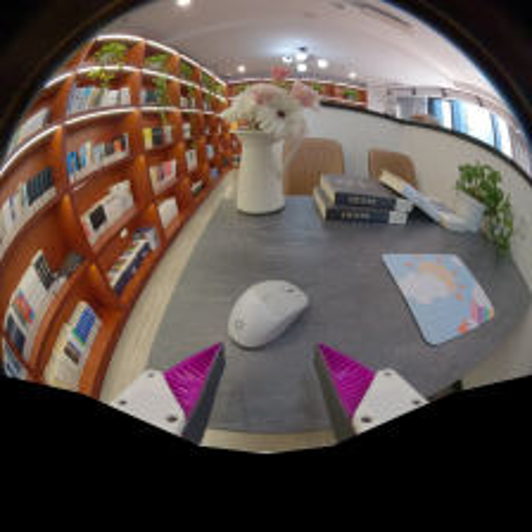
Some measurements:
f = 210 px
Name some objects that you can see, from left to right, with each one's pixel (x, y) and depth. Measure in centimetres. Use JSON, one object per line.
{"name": "white pitcher vase", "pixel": [260, 191], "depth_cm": 47.8}
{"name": "white computer mouse", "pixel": [267, 309], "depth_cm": 22.4}
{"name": "brown chair", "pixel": [317, 157], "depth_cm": 118.9}
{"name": "book", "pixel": [331, 212], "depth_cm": 45.8}
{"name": "book", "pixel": [340, 188], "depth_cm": 46.5}
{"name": "brown chair", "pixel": [400, 165], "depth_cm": 96.7}

